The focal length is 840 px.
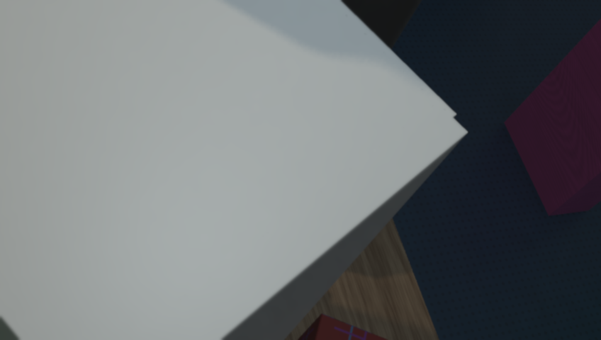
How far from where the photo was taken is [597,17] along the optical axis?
2641 mm

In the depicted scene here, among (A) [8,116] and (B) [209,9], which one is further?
(B) [209,9]

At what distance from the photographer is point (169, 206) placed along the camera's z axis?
281mm

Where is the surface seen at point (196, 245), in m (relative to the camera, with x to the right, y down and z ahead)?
(-0.034, 0.025, 0.277)

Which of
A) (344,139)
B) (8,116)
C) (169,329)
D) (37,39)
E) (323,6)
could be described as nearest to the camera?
(169,329)

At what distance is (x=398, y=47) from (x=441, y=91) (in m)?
0.16

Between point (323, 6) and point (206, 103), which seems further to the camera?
point (323, 6)

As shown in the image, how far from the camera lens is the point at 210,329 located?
26.2 centimetres

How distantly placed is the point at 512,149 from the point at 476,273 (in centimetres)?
41.5

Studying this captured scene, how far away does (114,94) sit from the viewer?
29.7 centimetres

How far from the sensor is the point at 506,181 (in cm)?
212.9

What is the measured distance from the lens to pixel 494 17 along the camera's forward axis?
246.5cm

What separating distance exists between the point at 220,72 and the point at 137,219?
0.07 metres

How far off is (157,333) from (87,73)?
99 mm

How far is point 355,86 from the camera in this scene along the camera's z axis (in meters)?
0.34

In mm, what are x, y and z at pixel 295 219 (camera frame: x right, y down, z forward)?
(-2, 18, 295)

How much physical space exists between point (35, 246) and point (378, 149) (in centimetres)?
13.4

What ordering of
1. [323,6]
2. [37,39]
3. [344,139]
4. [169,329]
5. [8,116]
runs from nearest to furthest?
[169,329]
[8,116]
[37,39]
[344,139]
[323,6]

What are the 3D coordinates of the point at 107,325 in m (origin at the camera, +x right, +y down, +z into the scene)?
(-0.058, 0.047, 0.252)

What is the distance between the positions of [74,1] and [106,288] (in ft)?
0.38

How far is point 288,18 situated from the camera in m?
0.35

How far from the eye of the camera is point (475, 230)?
2009 millimetres

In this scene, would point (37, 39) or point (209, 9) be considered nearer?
point (37, 39)
